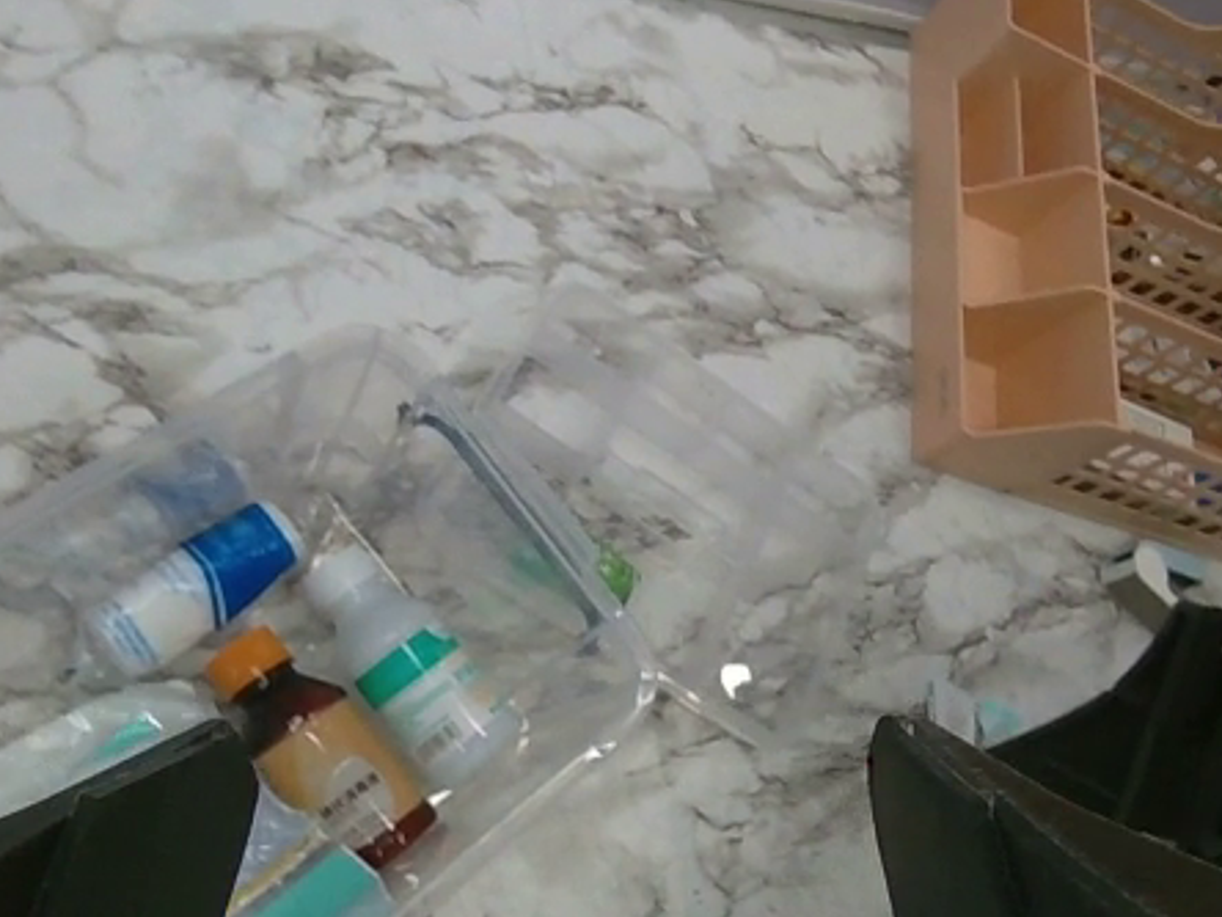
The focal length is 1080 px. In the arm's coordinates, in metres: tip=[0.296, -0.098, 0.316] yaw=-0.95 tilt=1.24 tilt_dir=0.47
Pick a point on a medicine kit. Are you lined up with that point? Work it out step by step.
Medicine kit: pixel (389, 681)
Where the gripper would land, going straight down: (288, 887)
Error right in the picture ≈ 0.031 m
Error up in the picture ≈ 0.078 m
Picture right, in the arm's axes = (cos(yaw), sin(yaw)) = (cos(-0.95), sin(-0.95)) = (0.582, -0.813)
Picture up, in the arm's axes = (-sin(yaw), cos(yaw)) = (0.813, 0.582)
Move = error right × picture right + error up × picture up = 0.031 × (0.582, -0.813) + 0.078 × (0.813, 0.582) = (0.081, 0.020) m
Target = tip + move = (0.296, -0.098) + (0.081, 0.020) = (0.377, -0.078) m
Length of the move = √(0.081² + 0.020²) = 0.083 m
Lined up (within 0.02 m)? 0.083 ≥ 0.02, so no
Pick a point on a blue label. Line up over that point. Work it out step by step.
Blue label: pixel (243, 552)
Where the gripper would land, going straight down: (288, 887)
Error right in the picture ≈ -0.027 m
Error up in the picture ≈ 0.122 m
Picture right, in the arm's axes = (cos(yaw), sin(yaw)) = (cos(-0.95), sin(-0.95)) = (0.582, -0.813)
Picture up, in the arm's axes = (-sin(yaw), cos(yaw)) = (0.813, 0.582)
Move = error right × picture right + error up × picture up = -0.027 × (0.582, -0.813) + 0.122 × (0.813, 0.582) = (0.083, 0.093) m
Target = tip + move = (0.296, -0.098) + (0.083, 0.093) = (0.379, -0.005) m
Length of the move = √(0.083² + 0.093²) = 0.125 m
Already lined up (within 0.02 m)? 0.125 ≥ 0.02, so no
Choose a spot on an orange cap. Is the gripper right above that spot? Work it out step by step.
Orange cap: pixel (254, 654)
Where the gripper would land, going straight down: (288, 887)
Error right in the picture ≈ -0.019 m
Error up in the picture ≈ 0.084 m
Picture right, in the arm's axes = (cos(yaw), sin(yaw)) = (cos(-0.95), sin(-0.95)) = (0.582, -0.813)
Picture up, in the arm's axes = (-sin(yaw), cos(yaw)) = (0.813, 0.582)
Move = error right × picture right + error up × picture up = -0.019 × (0.582, -0.813) + 0.084 × (0.813, 0.582) = (0.057, 0.064) m
Target = tip + move = (0.296, -0.098) + (0.057, 0.064) = (0.353, -0.034) m
Length of the move = √(0.057² + 0.064²) = 0.086 m
Lined up (within 0.02 m)? 0.086 ≥ 0.02, so no
